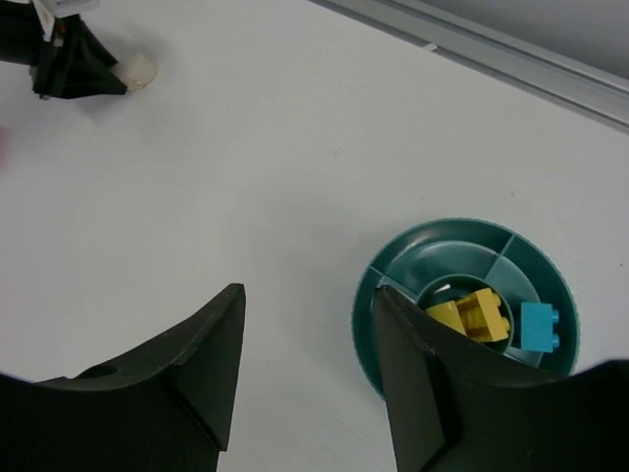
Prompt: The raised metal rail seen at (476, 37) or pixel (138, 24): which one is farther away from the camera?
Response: The farther one is pixel (138, 24).

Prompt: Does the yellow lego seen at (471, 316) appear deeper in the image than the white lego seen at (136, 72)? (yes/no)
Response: No.

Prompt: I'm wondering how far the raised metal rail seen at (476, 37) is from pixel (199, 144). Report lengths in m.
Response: Best guess: 0.328 m.

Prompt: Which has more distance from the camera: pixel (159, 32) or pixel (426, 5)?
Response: Pixel (159, 32) is farther.

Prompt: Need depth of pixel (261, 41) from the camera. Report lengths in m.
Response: The depth is 0.489 m.

